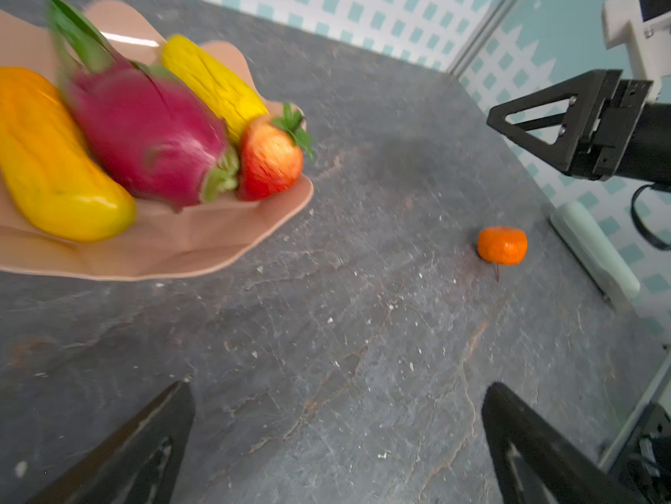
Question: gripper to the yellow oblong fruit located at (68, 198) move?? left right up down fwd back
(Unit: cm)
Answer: left: 15.1 centimetres, up: 3.0 centimetres, forward: 9.8 centimetres

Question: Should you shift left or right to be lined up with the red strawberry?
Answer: left

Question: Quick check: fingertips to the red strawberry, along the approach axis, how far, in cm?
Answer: about 15.8 centimetres

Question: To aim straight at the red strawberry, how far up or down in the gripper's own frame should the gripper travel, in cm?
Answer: up: 5.0 centimetres

